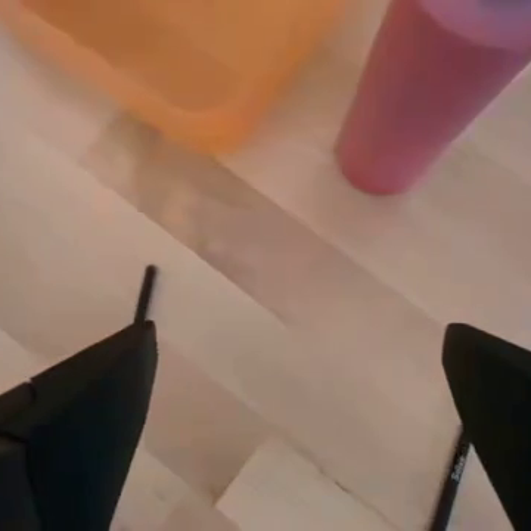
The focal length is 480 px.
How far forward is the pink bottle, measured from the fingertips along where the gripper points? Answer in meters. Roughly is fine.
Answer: 0.06 m
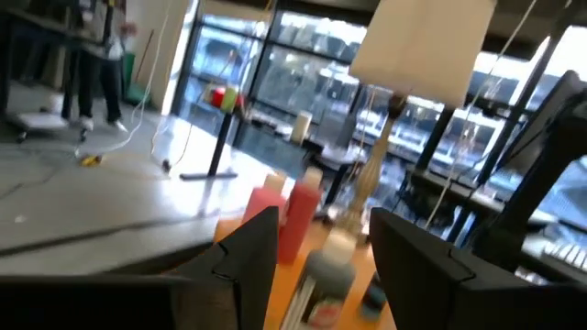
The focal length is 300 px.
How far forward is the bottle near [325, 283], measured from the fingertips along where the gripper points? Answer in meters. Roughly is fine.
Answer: 0.12 m
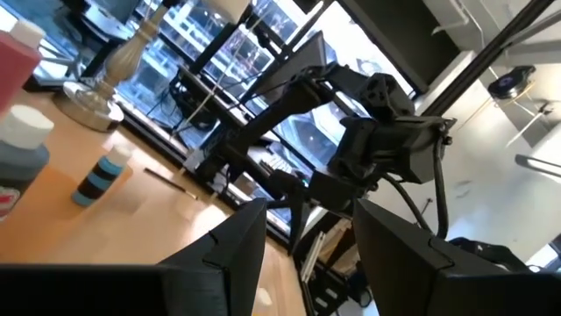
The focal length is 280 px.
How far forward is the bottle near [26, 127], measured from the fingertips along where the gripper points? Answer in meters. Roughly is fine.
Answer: 0.11 m
